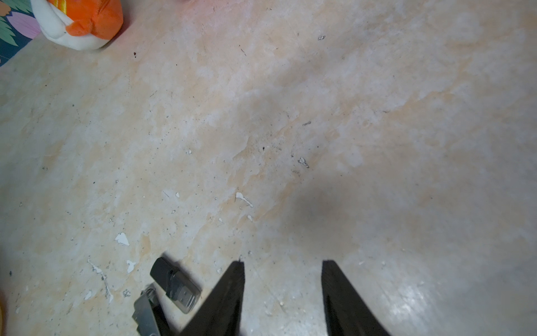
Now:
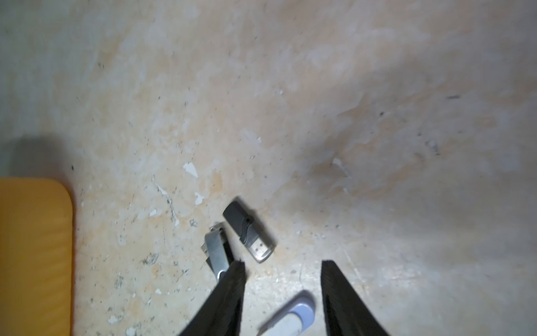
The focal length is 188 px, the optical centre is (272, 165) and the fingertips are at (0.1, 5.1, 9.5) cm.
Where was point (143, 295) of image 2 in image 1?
out of view
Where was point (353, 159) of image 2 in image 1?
[251, 189]
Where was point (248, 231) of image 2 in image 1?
[172, 283]
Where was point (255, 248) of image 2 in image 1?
[181, 299]
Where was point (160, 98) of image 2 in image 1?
[95, 183]
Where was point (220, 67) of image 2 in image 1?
[143, 145]
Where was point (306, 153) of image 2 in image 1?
[215, 195]
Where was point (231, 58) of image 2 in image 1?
[150, 136]
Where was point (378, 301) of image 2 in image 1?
[296, 314]
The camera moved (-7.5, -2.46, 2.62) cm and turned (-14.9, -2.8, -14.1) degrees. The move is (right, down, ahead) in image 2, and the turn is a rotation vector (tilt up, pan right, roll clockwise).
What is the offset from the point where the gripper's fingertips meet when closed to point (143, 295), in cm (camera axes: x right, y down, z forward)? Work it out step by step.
Match in image 1: out of view, so can't triangulate
Depth by eye: about 20.2 cm
Right of the camera: about -14.0 cm
Down from the camera: about 13.1 cm
From the fingertips = (right, down, depth) - fingertips = (-14.0, 13.1, 20.2) - (0.1, 5.1, 9.5) = (-14.1, 8.0, 10.7) cm
Between the fingers? no
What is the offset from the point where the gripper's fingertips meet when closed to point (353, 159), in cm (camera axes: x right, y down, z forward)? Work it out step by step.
Match in image 1: (251, 189)
Lens distortion: small
With the camera's turn undone = (251, 189) rotated by (14.9, 2.8, 14.1) degrees = (261, 136)
Parallax in x = 261 - 353 = -92 px
Pixels from centre = 261 - 272 = -11 px
Depth = (focal length * move right - pixels from centre * move ahead) / parallax = (188 * (-7.5) - (-11) * 2.62) / (-92) = (-1410 - (-28.82)) / (-92) = -1381.18 / (-92) = 15.0 cm
Right of the camera = (x - centre x) * depth / focal length = (353 - 272) * 15.0 / 188 = 6.5 cm
Down from the camera = (y - centre y) * depth / focal length = (159 - 165) * 15.0 / 188 = -0.5 cm
From the fingertips = (right, down, depth) - fingertips = (6.5, -0.5, 15.0) - (0.1, 5.1, 9.5) = (6.4, -5.6, 5.5) cm
Between the fingers? no
